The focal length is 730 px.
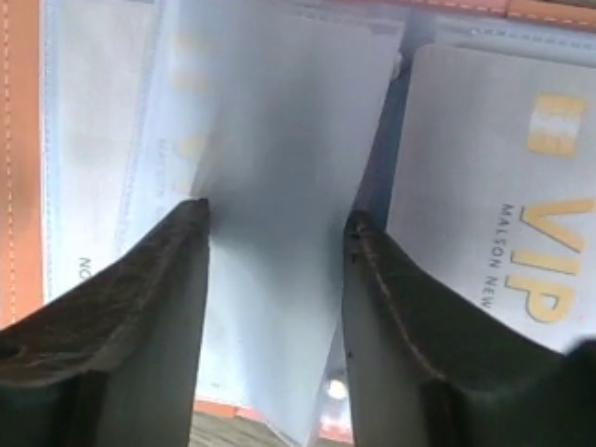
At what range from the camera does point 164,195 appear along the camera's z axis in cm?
15.3

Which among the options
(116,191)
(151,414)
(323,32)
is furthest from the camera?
(116,191)

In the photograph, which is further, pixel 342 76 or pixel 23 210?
pixel 23 210

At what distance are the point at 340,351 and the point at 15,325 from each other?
0.086 metres

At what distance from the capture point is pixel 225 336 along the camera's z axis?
6.44 inches

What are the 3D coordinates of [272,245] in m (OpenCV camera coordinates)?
(-0.005, 0.004, 0.149)

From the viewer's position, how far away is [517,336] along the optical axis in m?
0.085

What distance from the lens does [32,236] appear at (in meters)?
0.166

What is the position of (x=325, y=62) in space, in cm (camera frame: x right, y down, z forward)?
(0.5, -3.0, 13.2)

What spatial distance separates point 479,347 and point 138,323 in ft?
0.128

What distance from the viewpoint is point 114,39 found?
146mm

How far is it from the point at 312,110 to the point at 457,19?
1.25 inches

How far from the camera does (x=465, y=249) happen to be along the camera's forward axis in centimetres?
14.5

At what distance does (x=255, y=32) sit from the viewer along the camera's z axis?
0.439 ft

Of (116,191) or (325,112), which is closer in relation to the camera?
(325,112)

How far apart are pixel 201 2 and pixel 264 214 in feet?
0.143

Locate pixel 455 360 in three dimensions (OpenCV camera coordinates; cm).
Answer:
(1.6, 1.4, 7.6)

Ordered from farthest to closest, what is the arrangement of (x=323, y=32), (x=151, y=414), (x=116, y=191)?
1. (x=116, y=191)
2. (x=323, y=32)
3. (x=151, y=414)

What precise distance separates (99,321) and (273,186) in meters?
0.062

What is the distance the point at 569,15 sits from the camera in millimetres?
129

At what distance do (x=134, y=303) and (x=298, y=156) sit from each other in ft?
0.181

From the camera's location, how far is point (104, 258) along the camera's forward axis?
0.533 ft

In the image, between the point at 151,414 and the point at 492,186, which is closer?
the point at 151,414
